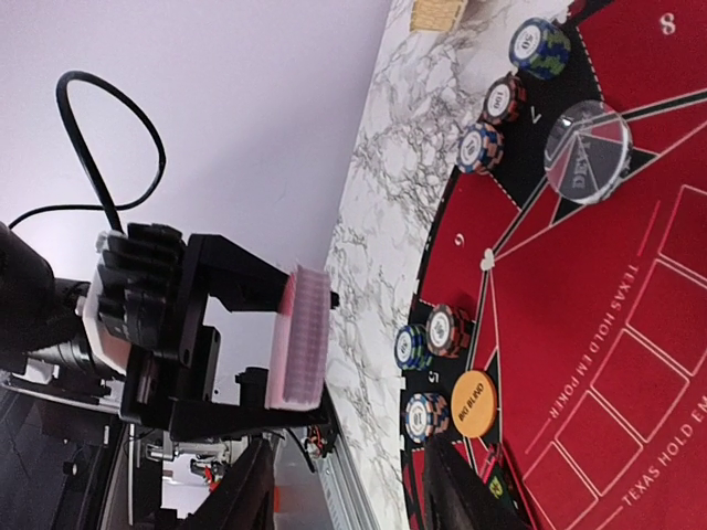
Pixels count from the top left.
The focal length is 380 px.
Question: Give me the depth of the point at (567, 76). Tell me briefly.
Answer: Depth: 19.9 centimetres.

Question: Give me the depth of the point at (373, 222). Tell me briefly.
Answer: Depth: 50.1 centimetres.

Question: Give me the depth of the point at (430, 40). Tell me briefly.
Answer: Depth: 41.2 centimetres.

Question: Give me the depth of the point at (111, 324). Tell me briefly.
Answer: Depth: 11.2 centimetres.

